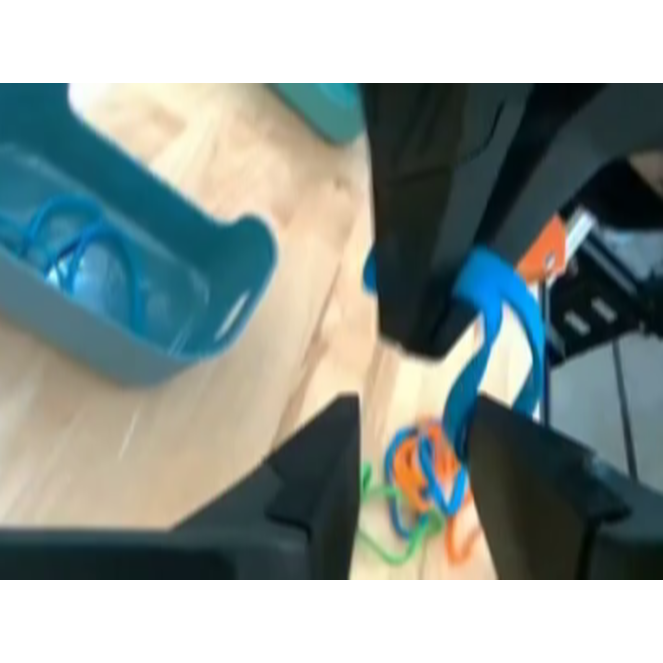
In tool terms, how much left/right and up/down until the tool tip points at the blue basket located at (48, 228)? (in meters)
Move 0.167 metres to the left and 0.015 metres up.

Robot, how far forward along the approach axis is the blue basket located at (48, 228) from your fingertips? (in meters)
About 0.166 metres along the axis.

